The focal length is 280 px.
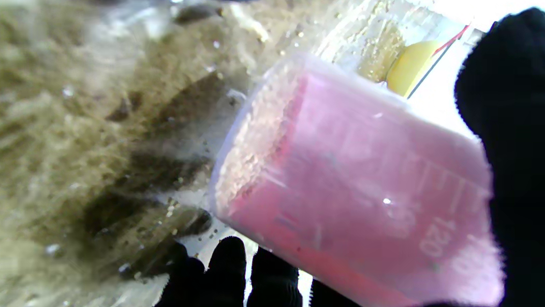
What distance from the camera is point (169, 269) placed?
0.15m

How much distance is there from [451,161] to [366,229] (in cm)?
3.1

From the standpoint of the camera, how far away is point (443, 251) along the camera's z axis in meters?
0.08

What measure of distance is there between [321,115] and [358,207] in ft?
0.10

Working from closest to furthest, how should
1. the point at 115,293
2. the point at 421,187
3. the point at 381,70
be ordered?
the point at 421,187 → the point at 115,293 → the point at 381,70

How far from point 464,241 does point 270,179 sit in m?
0.06

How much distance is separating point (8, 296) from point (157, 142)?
0.05 m

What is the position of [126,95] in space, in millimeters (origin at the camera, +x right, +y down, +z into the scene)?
(-35, -14, 68)

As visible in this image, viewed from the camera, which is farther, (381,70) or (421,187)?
(381,70)

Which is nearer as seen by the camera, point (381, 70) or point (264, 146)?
point (264, 146)

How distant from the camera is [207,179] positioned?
12.7cm

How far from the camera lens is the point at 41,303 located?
0.08 metres

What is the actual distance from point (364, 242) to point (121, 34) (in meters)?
0.08

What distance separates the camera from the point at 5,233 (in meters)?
0.06

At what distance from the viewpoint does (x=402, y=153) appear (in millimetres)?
83

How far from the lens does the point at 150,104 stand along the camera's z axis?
0.250 ft

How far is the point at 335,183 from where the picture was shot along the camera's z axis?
0.09 metres

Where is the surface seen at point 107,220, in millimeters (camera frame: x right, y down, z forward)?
(-51, 21, 86)

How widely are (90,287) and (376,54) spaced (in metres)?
0.28

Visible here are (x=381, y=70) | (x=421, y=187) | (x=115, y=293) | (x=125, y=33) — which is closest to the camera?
(x=125, y=33)

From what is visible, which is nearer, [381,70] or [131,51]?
[131,51]

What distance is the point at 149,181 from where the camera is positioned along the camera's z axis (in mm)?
94

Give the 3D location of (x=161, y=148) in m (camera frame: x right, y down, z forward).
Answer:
(-0.035, -0.002, 0.089)
